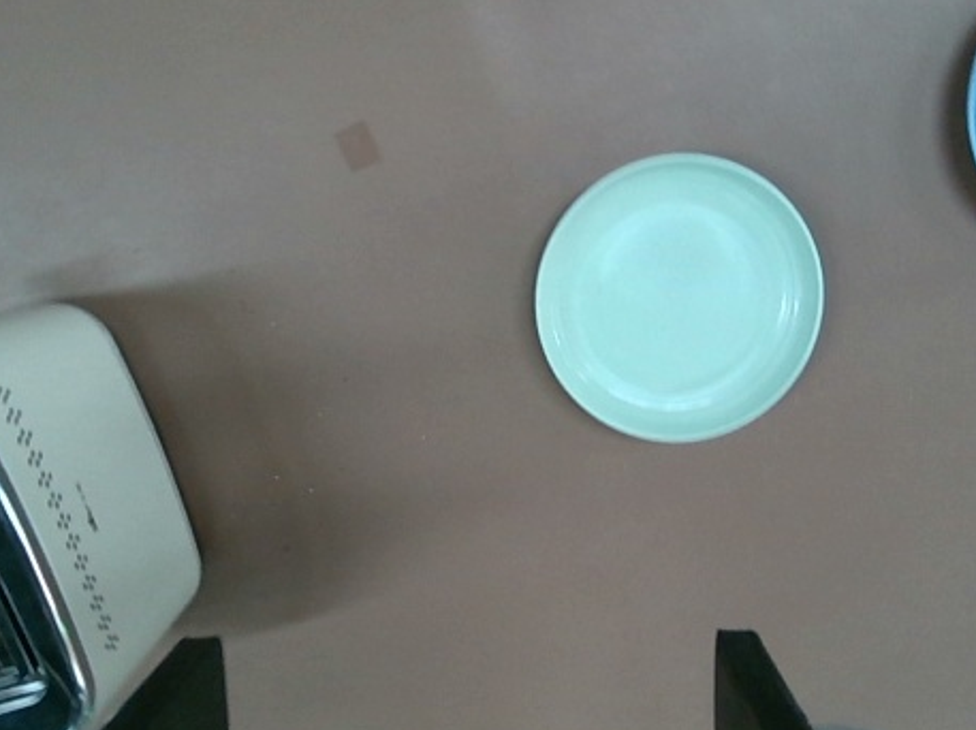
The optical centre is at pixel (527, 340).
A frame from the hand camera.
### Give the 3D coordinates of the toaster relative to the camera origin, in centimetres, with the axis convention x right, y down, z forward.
(-27.8, 7.8, 43.6)

